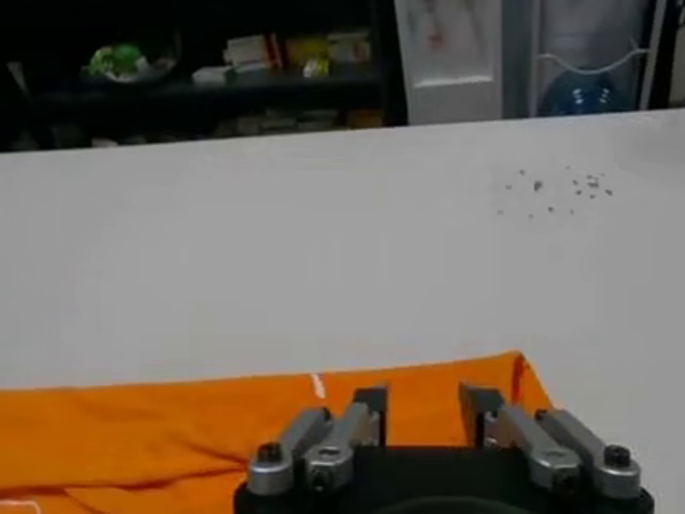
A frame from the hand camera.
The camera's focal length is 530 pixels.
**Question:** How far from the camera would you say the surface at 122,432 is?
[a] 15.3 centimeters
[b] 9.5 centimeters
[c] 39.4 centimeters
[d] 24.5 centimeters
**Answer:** c

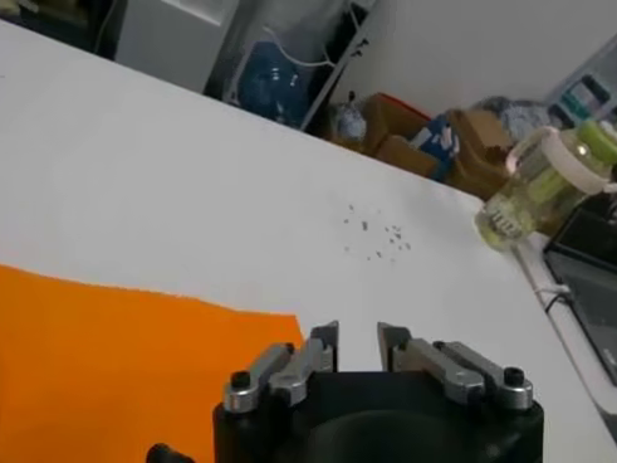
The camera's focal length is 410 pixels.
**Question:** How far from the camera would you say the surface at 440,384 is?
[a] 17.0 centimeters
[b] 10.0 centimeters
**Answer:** a

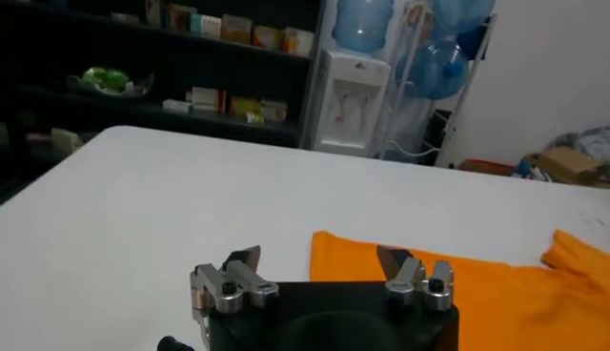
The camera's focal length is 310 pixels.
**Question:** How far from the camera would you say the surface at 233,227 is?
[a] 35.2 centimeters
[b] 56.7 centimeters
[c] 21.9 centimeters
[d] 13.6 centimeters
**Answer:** a

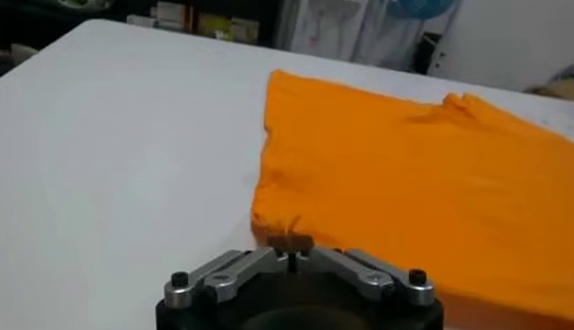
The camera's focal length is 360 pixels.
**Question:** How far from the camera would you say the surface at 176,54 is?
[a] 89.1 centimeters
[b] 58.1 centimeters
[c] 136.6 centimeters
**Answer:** b

